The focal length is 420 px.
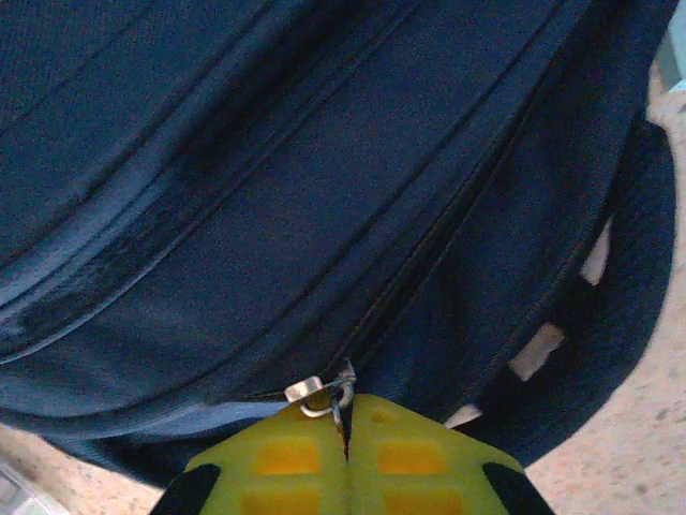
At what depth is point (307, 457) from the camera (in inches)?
2.73

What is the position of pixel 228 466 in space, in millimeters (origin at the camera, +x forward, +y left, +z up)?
(63, 17, -31)

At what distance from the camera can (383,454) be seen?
0.223 feet

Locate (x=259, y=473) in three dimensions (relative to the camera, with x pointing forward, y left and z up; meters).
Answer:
(0.063, 0.013, -0.032)

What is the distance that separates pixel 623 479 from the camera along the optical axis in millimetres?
173

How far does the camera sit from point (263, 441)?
7.1 centimetres

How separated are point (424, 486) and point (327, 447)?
0.68 inches

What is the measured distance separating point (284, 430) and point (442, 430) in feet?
0.090

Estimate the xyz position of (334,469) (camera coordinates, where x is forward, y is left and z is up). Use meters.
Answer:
(0.062, 0.001, -0.031)

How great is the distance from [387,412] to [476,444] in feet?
0.060

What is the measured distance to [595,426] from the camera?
177mm

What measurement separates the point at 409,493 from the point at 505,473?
0.014 meters

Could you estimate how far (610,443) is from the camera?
6.91 inches

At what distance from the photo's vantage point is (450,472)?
62 mm

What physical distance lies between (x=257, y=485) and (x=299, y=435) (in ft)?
0.048

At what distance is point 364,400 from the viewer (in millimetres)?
86

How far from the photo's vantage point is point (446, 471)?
6.3 centimetres
